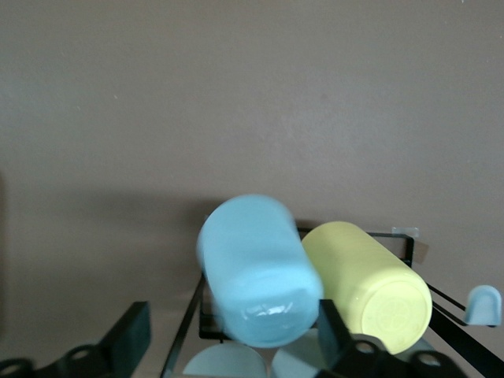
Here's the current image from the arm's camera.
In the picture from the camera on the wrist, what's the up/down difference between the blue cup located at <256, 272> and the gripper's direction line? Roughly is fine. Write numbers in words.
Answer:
up two centimetres
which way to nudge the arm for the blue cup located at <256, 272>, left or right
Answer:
right
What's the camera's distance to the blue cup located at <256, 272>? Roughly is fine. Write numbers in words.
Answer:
sixteen centimetres
